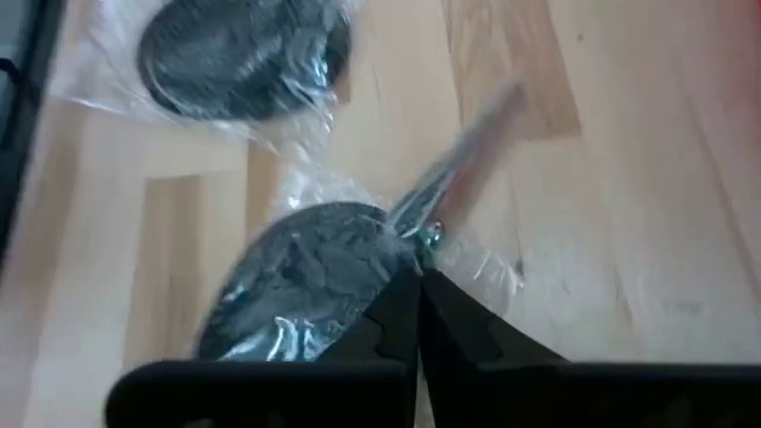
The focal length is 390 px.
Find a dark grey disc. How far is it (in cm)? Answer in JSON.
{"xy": [241, 58], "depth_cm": 16.7}
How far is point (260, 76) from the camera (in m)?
0.164
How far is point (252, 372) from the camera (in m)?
0.035
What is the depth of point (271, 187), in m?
0.153
